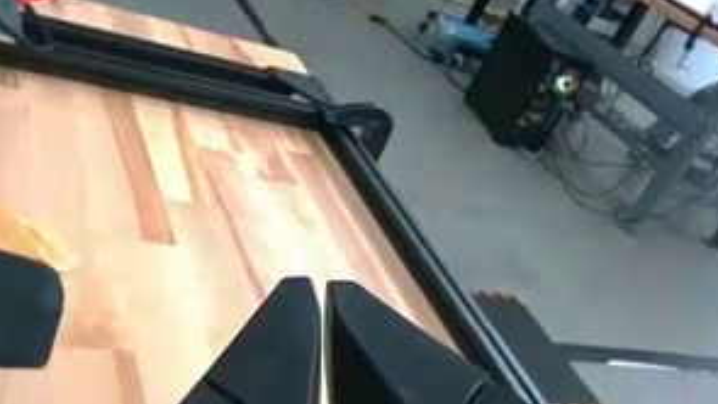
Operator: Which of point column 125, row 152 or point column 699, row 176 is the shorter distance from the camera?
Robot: point column 125, row 152
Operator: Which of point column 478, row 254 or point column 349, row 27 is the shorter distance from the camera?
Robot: point column 478, row 254
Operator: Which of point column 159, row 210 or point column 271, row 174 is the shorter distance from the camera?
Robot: point column 159, row 210
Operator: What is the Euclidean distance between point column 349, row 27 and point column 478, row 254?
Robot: 73.6 inches
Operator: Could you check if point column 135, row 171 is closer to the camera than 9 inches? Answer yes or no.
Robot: no
